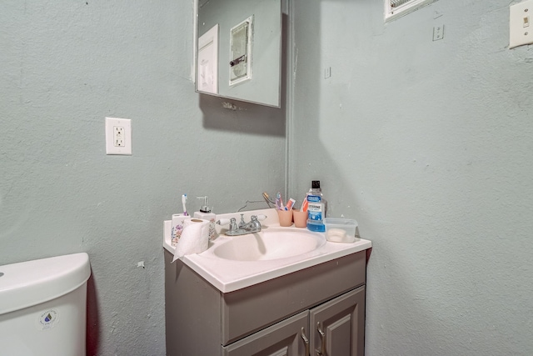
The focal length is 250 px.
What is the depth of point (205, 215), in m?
0.87
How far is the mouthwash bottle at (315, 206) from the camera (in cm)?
101.7
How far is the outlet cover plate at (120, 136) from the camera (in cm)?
80.2
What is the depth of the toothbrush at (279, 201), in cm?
112.7
